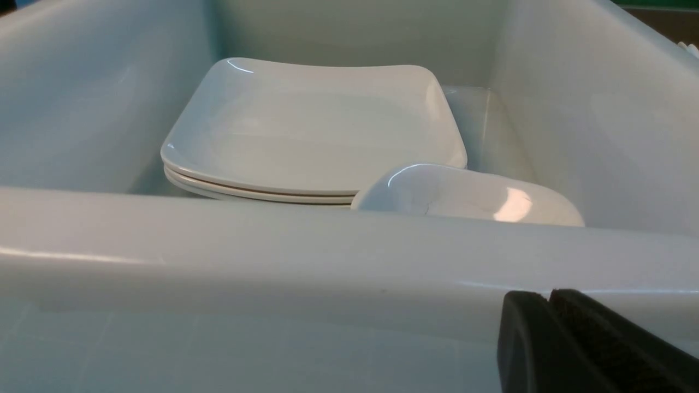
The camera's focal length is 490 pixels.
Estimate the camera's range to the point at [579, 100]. 14.2 inches
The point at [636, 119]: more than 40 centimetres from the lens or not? No
